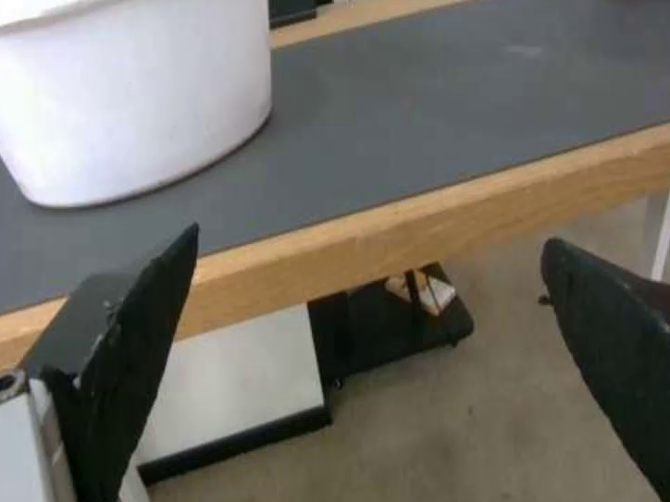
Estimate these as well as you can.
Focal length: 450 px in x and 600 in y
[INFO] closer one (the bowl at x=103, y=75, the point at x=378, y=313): bowl at x=103, y=75
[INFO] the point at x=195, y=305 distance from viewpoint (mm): 223
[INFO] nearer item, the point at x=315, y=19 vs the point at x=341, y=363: point at x=315, y=19
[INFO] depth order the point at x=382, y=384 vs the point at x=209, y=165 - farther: point at x=382, y=384
